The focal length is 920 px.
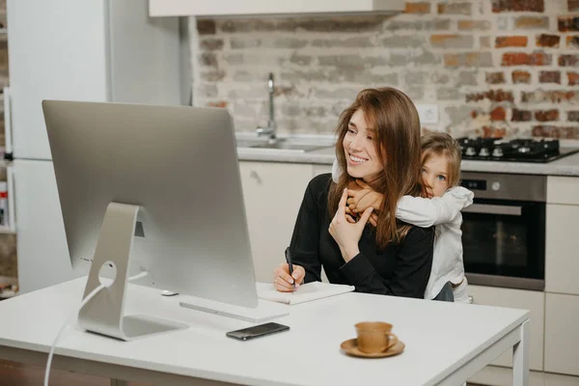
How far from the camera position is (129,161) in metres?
2.05

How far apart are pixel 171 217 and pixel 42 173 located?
268 centimetres

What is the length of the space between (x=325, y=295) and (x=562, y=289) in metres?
1.62

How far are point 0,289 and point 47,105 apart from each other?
311 centimetres

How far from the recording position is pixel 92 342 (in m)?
2.04

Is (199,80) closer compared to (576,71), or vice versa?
(576,71)

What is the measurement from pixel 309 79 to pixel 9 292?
2.00 meters

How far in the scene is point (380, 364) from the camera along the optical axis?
1810mm

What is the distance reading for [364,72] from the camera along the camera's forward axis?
14.9 ft

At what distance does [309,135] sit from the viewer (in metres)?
4.71

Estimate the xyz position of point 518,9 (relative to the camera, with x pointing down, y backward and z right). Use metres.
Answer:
(-0.84, -4.18, 1.04)

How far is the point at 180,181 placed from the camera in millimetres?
1996

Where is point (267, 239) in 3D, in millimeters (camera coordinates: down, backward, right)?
(215, -4219, -100)

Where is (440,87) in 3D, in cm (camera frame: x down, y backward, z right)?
(-50, -438, 72)

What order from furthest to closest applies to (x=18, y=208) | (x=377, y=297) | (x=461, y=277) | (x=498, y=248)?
(x=18, y=208)
(x=498, y=248)
(x=461, y=277)
(x=377, y=297)

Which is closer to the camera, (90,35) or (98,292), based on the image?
(98,292)

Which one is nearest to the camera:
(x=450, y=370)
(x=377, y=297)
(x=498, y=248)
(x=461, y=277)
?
(x=450, y=370)

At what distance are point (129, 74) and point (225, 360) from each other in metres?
2.93

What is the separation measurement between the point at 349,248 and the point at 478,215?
4.75 feet

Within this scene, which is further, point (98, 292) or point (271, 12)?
point (271, 12)

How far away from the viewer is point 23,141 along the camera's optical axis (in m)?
4.59

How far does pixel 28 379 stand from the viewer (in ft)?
13.2

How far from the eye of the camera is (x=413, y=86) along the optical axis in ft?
14.6
